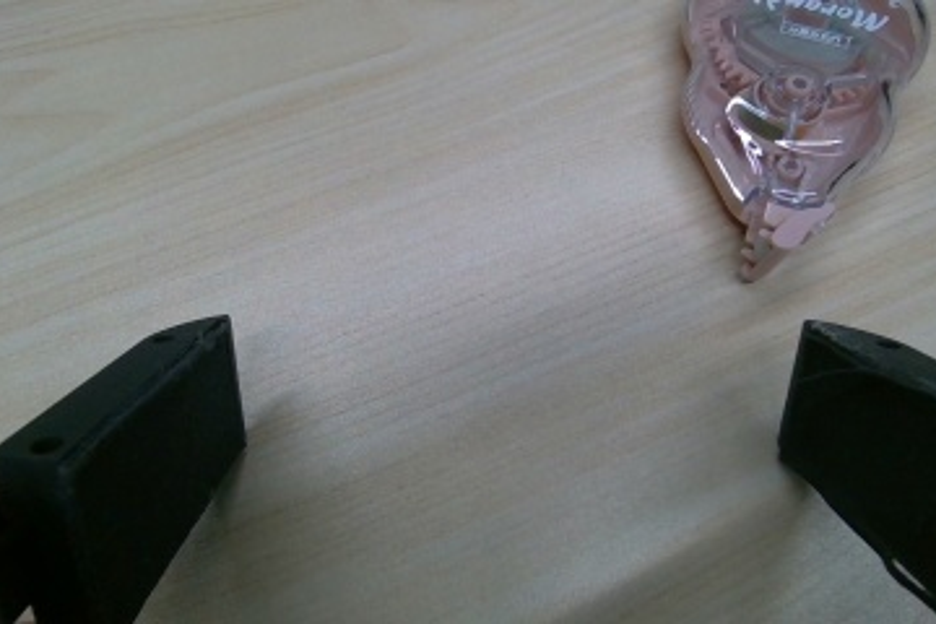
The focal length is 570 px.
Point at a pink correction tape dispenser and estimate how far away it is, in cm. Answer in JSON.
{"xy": [807, 63], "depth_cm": 12.2}
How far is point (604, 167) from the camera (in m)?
0.12
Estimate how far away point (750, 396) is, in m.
0.10
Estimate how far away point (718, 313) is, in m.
0.11
